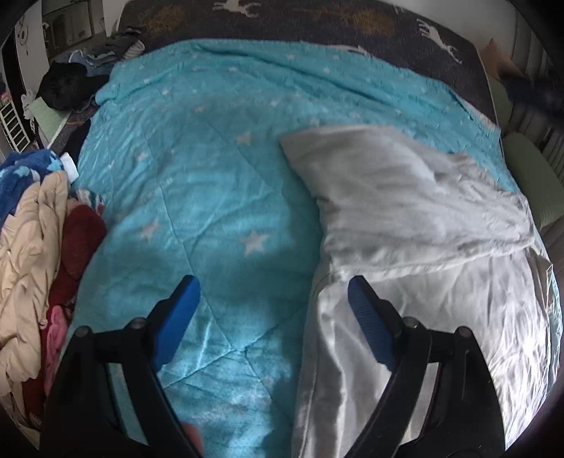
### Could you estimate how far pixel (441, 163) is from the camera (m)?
0.234

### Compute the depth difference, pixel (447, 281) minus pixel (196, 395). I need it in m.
0.038

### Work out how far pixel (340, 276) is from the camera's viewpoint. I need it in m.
0.127

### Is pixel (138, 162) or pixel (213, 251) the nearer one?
pixel (213, 251)

